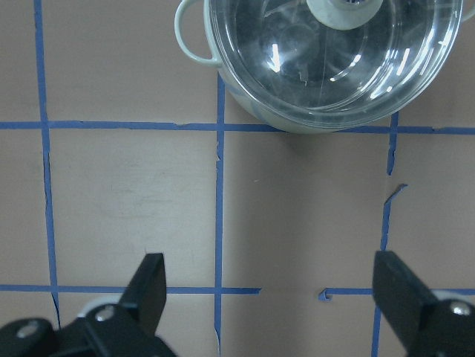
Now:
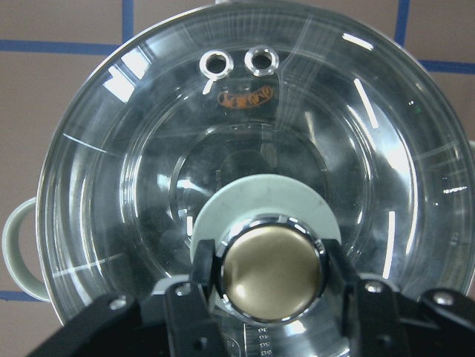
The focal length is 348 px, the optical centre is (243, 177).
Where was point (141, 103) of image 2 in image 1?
out of view
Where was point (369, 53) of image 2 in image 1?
out of view
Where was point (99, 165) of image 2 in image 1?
out of view
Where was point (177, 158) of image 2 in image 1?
out of view
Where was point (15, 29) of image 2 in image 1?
out of view
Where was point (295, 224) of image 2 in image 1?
out of view
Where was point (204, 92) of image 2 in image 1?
out of view
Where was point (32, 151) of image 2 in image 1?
[152, 13]
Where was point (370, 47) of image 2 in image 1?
out of view
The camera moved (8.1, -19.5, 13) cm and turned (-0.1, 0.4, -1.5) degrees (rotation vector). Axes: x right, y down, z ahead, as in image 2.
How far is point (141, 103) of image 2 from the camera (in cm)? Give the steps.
Match in image 1: out of view, so can't triangulate
Estimated depth ≈ 20.4 cm
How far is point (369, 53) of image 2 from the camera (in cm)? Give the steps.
Match in image 1: out of view, so can't triangulate
Estimated depth ≈ 18.9 cm
